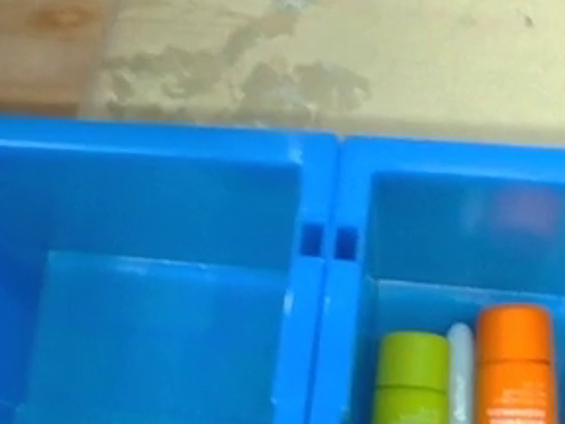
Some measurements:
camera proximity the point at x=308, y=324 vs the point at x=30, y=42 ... The point at x=308, y=324
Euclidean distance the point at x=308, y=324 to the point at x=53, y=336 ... 6.5 inches
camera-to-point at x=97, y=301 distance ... 15.1 inches
